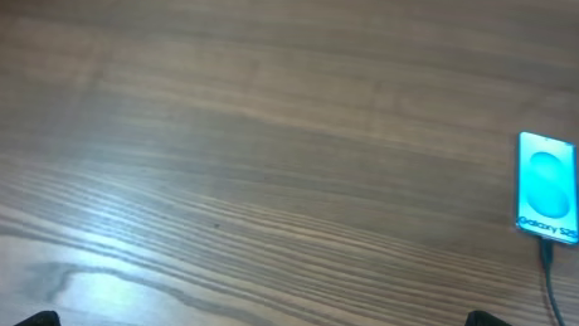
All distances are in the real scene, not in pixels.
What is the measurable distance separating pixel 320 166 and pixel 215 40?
250 mm

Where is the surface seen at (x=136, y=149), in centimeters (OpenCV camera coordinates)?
(-18.7, -1.7, 48.9)

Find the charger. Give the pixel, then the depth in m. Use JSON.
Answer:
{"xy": [548, 256], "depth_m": 0.464}

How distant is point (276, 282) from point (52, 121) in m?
0.34

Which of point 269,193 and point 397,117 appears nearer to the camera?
point 269,193

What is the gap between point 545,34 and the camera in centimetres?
66.1

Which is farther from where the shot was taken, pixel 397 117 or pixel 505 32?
pixel 505 32

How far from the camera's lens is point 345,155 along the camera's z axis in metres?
0.51

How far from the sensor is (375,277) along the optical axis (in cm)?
43.4

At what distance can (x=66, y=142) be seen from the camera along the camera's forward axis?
484 millimetres

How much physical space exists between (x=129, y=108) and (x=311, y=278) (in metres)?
0.31

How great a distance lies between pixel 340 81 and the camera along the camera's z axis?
57.5 centimetres

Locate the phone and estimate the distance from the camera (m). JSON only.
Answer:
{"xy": [548, 188], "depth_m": 0.510}

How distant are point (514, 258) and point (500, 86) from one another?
257 millimetres

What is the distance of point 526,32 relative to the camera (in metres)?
0.66

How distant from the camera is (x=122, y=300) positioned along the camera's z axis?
0.40 meters

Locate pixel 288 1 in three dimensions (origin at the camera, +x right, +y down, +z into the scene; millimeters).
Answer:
(-2, -250, 653)

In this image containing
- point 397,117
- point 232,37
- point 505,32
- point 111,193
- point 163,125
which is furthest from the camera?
point 505,32

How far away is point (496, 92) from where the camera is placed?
1.932 ft
